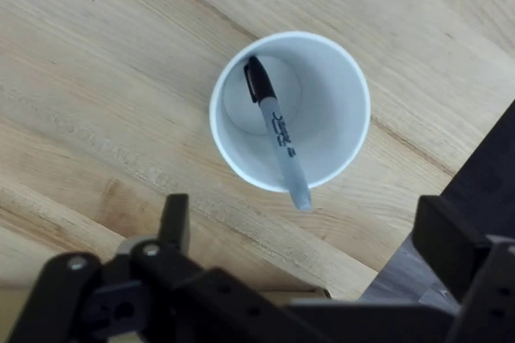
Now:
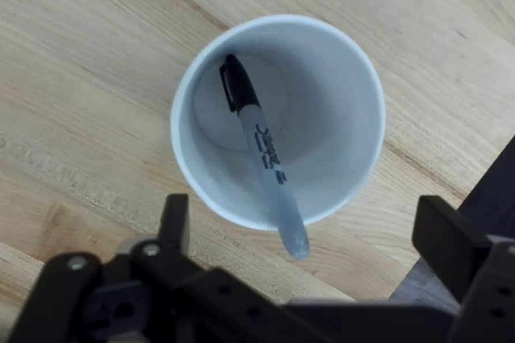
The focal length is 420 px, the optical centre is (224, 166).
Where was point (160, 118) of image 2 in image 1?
[195, 108]
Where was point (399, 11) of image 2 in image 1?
[394, 16]
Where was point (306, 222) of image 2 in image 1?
[311, 185]
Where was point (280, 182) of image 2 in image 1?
[291, 155]
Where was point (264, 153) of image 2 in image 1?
[279, 134]
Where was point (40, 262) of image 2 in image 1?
[99, 226]
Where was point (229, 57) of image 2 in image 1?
[251, 58]
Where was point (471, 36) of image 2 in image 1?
[458, 36]
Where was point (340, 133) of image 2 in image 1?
[339, 119]
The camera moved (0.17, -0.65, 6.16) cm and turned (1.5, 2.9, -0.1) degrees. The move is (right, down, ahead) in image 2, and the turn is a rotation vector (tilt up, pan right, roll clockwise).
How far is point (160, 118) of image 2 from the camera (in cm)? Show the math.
In image 1: (195, 108)
Lens distortion: small
With the camera's turn undone = (195, 108) rotated by (-1.5, -2.9, 0.1) degrees = (174, 119)
Disparity in x = 174 − 160 = 14 px
Pixels from centre = 174 − 224 = -50 px
Depth = (focal length × move right − pixels from centre × move ahead) ÷ disparity = (420 × 0.17 − (-50) × 6.16) ÷ 14 = (71.4 − (-308)) ÷ 14 = 379.4 ÷ 14 = 27.1 cm
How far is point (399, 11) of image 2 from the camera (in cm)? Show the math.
In image 1: (394, 16)
Lens distortion: small
With the camera's turn undone = (394, 16) rotated by (-1.5, -2.9, 0.1) degrees = (369, 31)
Disparity in x = 369 − 399 = -30 px
Pixels from centre = 369 − 224 = 145 px
Depth = (focal length × move right − pixels from centre × move ahead) ÷ disparity = (420 × 0.17 − 145 × 6.16) ÷ (-30) = (71.4 − 893.2) ÷ (-30) = -821.8 ÷ (-30) = 27.4 cm
